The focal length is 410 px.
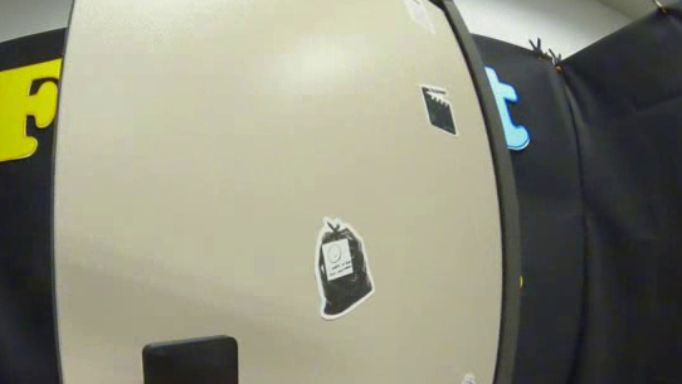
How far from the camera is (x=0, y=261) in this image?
24.95 inches

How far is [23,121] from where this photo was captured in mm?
754

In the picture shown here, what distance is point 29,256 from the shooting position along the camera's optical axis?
2.160 feet

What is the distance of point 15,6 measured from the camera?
91.3 centimetres

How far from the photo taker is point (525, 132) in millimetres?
1022

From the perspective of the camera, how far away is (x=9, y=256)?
2.113ft

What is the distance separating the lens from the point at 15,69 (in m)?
0.79

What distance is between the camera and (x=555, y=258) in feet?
3.11

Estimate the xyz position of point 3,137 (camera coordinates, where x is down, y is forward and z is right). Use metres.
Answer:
(-0.199, 0.728, -0.754)

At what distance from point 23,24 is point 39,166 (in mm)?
634

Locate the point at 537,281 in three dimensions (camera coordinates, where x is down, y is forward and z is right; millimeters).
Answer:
(209, 927, 503)

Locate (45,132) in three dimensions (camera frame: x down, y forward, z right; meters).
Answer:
(-0.193, 0.759, -0.638)

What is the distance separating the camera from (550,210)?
38.43 inches
